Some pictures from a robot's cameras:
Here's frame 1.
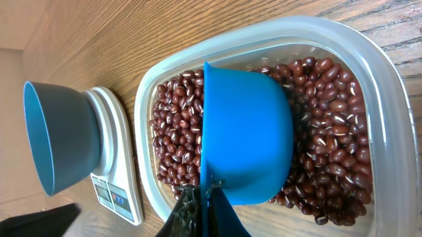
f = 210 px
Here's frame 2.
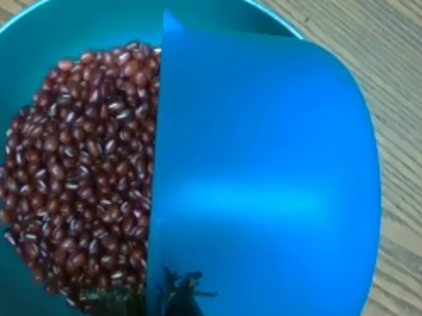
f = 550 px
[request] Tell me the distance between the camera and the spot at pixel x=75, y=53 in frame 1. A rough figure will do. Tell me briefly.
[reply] Maybe 46 centimeters.
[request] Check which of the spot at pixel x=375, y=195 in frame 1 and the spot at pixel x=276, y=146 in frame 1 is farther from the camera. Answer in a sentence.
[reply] The spot at pixel x=276, y=146 in frame 1 is the farther one.
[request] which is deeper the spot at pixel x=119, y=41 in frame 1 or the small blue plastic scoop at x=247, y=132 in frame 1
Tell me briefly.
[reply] It's the spot at pixel x=119, y=41 in frame 1.
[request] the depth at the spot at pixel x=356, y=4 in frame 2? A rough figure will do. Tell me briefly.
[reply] Approximately 32 centimeters.
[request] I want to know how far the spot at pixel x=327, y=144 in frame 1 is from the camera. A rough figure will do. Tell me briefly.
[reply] It's 11 centimeters away.
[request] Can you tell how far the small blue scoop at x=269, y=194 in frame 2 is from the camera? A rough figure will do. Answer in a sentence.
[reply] The small blue scoop at x=269, y=194 in frame 2 sits about 10 centimeters away.
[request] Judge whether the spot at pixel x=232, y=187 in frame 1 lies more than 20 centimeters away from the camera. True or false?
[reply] false
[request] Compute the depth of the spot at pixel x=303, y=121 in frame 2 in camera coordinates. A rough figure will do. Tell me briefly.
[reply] Approximately 11 centimeters.
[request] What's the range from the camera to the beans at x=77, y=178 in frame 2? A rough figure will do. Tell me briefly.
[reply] 24 centimeters, roughly.
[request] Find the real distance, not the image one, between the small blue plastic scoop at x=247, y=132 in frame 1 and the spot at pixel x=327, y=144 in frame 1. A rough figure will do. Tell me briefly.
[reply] It's about 4 centimeters.
